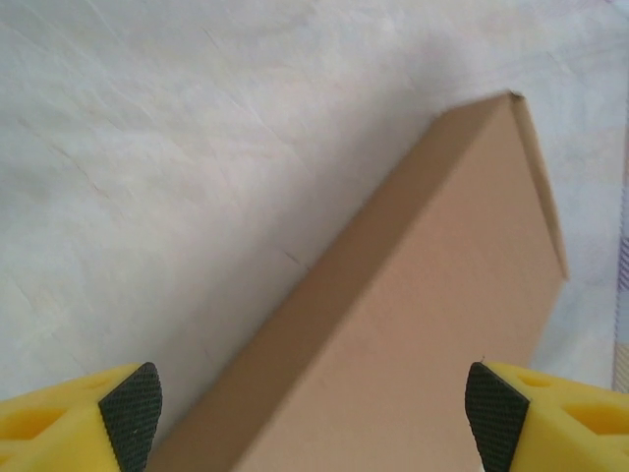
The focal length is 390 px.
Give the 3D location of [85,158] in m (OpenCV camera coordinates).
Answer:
(-0.080, -0.028, 0.138)

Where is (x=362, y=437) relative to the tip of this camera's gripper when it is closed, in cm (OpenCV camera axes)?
(2.2, 4.9, 7.0)

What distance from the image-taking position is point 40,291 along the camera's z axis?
0.433 ft

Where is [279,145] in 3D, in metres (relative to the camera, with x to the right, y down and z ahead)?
(-0.014, -0.045, 0.188)

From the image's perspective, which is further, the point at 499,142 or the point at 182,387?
the point at 499,142

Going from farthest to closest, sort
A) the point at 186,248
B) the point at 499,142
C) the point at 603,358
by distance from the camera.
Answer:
the point at 603,358 > the point at 499,142 > the point at 186,248

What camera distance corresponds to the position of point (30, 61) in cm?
12.6

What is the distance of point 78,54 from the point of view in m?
0.13

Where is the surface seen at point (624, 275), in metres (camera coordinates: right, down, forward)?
(0.511, 0.062, 0.619)

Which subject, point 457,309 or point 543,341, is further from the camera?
point 543,341

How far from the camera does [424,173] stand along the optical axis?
0.21 m

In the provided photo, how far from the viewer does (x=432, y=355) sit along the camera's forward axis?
0.628 feet

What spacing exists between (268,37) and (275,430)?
0.17 metres

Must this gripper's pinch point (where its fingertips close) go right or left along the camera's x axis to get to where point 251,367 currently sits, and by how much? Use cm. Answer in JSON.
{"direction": "left", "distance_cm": 2.6}

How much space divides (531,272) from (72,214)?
265mm

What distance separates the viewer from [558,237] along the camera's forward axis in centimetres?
28.3

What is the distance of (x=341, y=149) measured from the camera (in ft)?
0.70

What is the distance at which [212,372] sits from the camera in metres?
0.17

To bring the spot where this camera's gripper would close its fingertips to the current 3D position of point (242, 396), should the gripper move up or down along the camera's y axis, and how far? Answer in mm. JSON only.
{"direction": "down", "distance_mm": 29}

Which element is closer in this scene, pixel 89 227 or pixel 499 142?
pixel 89 227

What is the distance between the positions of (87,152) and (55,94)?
2.1cm

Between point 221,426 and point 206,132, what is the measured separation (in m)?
0.12

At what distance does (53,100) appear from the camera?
5.14 inches

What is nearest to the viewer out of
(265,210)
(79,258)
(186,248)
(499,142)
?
(79,258)

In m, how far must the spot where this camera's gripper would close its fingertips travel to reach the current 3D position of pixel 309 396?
0.06

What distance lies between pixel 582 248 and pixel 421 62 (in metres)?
0.36

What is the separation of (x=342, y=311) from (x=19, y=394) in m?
0.12
